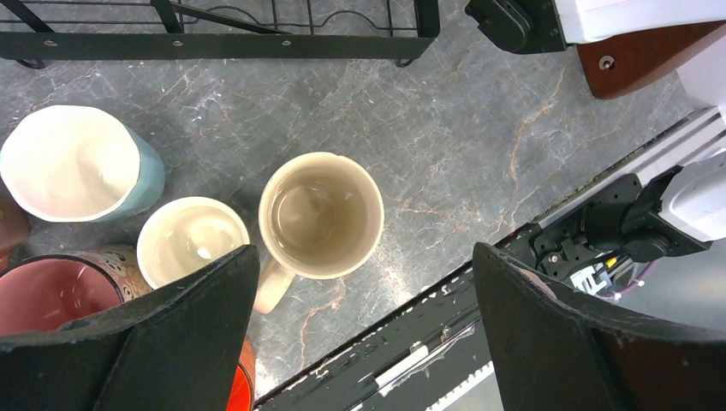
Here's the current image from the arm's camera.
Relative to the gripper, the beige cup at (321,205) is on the left.
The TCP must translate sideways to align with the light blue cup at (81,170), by 25 centimetres to the left.
